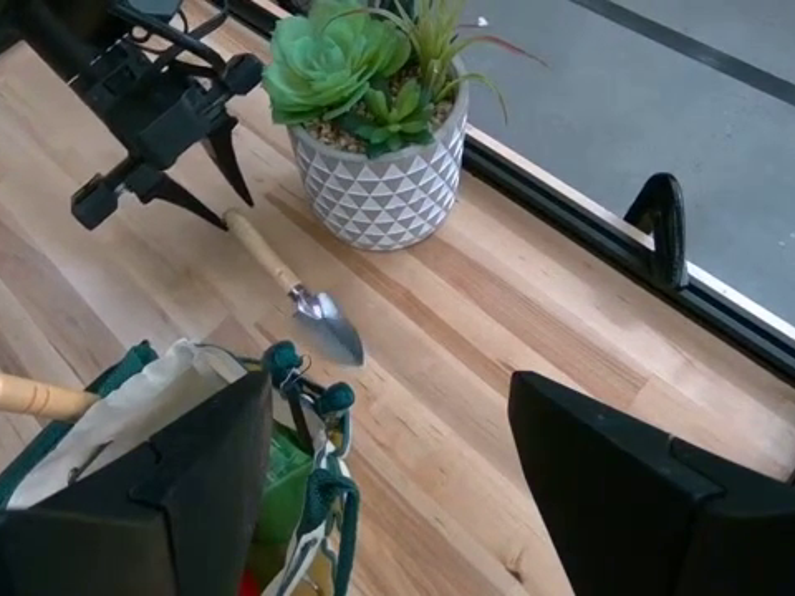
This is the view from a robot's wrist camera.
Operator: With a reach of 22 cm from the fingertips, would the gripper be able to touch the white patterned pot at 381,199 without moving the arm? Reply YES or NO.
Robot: NO.
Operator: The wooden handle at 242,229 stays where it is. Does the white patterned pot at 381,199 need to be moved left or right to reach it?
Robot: Left.
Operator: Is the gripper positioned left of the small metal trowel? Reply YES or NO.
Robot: NO.
